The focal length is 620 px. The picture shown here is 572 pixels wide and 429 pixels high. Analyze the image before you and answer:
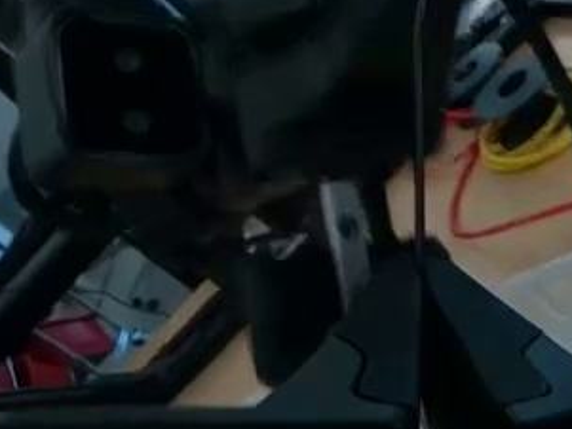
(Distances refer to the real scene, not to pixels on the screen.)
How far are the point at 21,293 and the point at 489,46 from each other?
747 mm

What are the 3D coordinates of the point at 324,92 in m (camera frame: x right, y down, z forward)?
(0.010, -0.031, 0.155)

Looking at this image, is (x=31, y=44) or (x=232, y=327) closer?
(x=31, y=44)

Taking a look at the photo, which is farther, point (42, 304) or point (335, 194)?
point (42, 304)

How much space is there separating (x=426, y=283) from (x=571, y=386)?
0.033 meters

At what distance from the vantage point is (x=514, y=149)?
1.345ft

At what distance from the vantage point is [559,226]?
33.6 centimetres

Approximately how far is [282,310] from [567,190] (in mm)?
245

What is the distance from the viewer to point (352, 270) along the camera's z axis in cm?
17.9

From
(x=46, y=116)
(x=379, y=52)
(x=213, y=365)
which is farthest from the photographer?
(x=213, y=365)

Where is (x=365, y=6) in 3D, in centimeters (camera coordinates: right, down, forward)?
(1.9, -4.9, 14.2)

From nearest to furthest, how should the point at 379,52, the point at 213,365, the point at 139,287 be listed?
the point at 379,52, the point at 213,365, the point at 139,287

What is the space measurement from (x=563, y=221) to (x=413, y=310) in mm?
291

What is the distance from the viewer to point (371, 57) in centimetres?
14.8

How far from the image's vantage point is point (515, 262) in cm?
34.5

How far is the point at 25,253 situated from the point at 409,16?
3.118 ft

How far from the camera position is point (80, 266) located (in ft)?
3.137

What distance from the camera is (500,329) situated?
7.4cm

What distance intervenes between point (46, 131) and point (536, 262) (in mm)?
261

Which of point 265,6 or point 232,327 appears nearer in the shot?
point 265,6

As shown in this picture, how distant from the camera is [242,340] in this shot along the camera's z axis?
0.574 m

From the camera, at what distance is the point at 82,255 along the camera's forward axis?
3.117ft

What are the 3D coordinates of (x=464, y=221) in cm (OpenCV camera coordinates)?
(12.4, 0.5, 41.6)
